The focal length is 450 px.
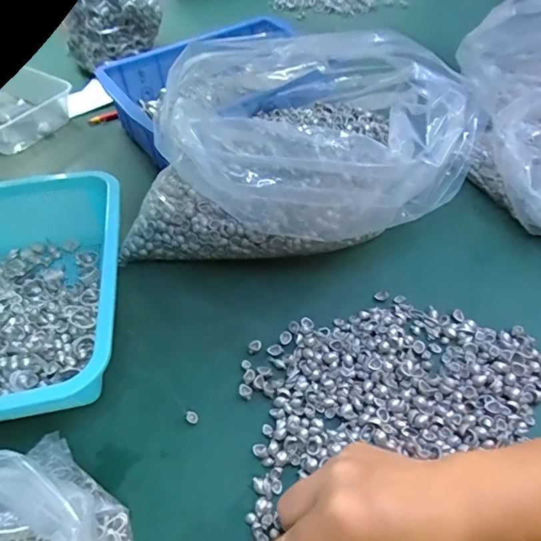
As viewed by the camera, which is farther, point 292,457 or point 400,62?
point 400,62

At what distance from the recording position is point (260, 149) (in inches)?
18.34

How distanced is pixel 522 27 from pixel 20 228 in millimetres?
630

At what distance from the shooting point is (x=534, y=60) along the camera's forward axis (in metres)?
0.57

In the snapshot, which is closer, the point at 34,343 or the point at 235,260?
the point at 34,343

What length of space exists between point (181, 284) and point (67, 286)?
11.7 centimetres

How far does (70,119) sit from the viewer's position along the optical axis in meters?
0.69

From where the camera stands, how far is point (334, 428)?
35.8 centimetres

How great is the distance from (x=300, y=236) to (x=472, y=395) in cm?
20.3

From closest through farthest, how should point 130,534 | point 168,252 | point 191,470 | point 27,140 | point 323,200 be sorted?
point 130,534 < point 191,470 < point 323,200 < point 168,252 < point 27,140

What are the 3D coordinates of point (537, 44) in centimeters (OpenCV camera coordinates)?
(32.8, -27.8, 55.2)

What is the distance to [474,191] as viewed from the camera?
544 millimetres

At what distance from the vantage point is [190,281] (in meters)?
0.47

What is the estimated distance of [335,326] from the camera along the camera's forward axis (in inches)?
16.76

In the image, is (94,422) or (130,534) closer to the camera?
(130,534)

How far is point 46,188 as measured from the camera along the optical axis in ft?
1.63

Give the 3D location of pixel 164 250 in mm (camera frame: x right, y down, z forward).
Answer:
(-112, -22, 475)

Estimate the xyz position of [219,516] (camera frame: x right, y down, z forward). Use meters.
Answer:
(-0.036, 0.175, 0.321)

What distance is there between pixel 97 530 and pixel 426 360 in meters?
0.28

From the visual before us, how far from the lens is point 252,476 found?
1.109ft

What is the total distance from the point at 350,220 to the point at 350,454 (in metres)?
0.23

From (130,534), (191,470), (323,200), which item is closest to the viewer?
(130,534)

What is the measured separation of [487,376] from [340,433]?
133 millimetres
